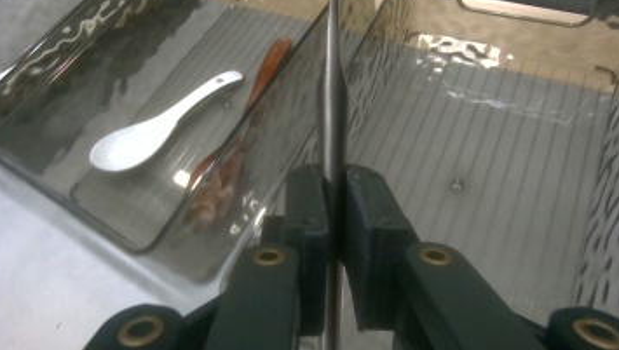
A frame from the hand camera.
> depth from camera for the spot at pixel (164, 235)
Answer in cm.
18.1
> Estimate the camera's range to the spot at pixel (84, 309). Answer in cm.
25.1
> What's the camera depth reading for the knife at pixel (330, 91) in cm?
8.4
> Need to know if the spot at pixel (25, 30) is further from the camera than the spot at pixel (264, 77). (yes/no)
yes
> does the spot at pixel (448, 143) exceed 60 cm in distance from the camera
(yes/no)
no
